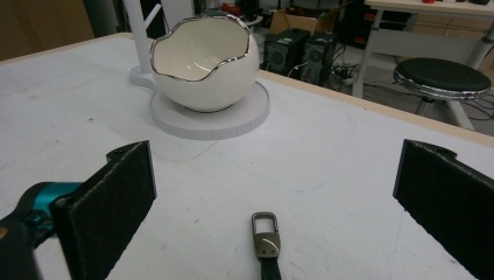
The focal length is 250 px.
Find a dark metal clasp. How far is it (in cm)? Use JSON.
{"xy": [266, 239], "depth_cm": 19.4}
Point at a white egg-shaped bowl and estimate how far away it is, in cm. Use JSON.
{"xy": [204, 56], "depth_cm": 36.2}
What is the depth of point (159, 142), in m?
0.299
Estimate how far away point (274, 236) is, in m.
0.196
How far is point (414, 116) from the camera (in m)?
0.363
